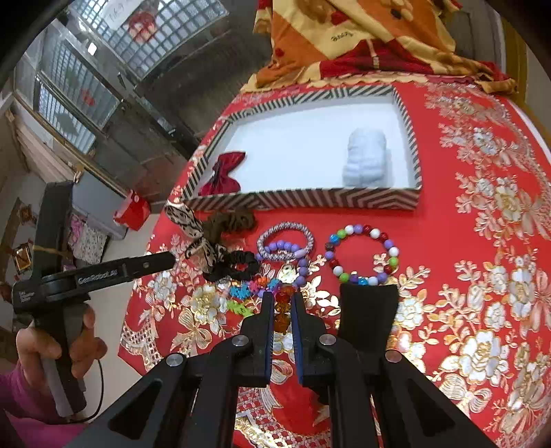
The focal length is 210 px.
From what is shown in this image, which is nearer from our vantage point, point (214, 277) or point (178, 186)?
point (214, 277)

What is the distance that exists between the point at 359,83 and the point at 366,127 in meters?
0.18

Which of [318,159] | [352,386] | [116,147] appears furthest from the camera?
[116,147]

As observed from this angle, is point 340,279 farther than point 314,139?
No

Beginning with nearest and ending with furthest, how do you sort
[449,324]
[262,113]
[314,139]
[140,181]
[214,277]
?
[449,324]
[214,277]
[314,139]
[262,113]
[140,181]

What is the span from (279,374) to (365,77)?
54.3cm

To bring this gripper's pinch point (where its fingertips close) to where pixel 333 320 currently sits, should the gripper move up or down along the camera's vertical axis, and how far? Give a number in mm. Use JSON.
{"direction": "down", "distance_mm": 32}

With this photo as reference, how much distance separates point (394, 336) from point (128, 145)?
6.067 feet

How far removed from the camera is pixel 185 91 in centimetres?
78.0

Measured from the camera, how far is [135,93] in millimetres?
741

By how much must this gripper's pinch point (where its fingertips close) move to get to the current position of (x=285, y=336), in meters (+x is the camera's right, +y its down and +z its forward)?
(0.006, 0.052, 0.062)

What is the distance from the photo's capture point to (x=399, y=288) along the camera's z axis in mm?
166

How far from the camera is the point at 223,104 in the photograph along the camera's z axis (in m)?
0.84

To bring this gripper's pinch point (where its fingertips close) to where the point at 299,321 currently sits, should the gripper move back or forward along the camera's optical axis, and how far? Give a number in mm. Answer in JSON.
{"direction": "back", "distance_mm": 37}

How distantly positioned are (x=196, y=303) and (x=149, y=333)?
0.12 meters

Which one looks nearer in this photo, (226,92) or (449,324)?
(449,324)

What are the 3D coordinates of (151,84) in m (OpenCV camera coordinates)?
(-0.663, -0.833, 0.721)

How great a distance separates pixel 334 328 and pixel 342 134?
0.26 m

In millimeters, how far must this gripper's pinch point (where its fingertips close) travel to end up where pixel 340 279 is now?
81

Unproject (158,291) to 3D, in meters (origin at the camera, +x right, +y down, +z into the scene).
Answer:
(-0.190, 0.075, 0.295)

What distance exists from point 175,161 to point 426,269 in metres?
1.45

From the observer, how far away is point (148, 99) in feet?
2.69

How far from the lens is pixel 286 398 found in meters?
0.16

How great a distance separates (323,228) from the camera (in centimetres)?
22.4

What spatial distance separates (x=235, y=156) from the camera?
33.0cm

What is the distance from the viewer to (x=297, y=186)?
0.26 meters

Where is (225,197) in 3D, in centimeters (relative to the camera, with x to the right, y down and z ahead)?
(-6.7, -5.9, 26.2)
